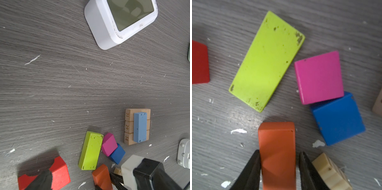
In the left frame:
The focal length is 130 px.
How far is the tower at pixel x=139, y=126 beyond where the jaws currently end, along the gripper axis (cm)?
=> Moving straight along its axis, the tool tip reaches the level of the tower at pixel x=139, y=126 after 16.4 centimeters.
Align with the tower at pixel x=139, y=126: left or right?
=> For alignment with the tower at pixel x=139, y=126, the direction of travel is right.
